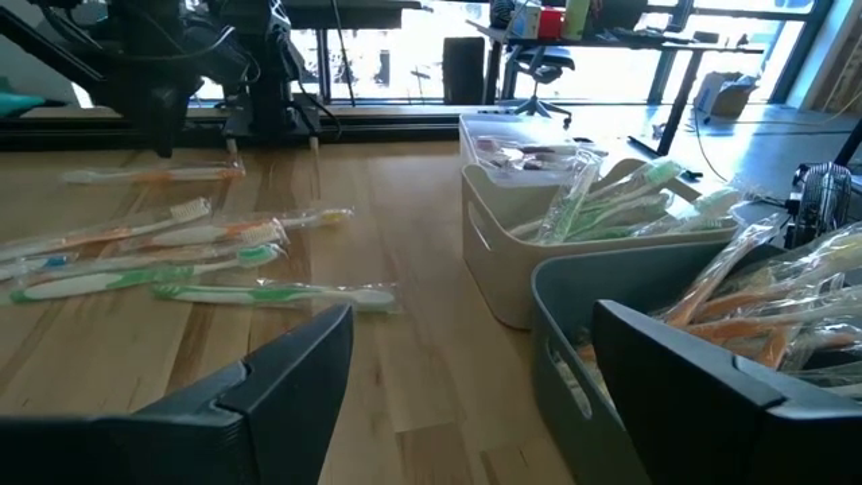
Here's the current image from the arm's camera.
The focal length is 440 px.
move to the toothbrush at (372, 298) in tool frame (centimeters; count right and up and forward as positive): [-6, -10, 21]
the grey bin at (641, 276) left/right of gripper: right
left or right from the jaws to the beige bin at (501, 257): right
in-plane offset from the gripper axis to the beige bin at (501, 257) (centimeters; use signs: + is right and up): [3, -6]
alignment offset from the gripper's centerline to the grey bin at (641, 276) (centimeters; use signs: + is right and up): [13, -7]
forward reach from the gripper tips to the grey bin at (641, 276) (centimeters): 17
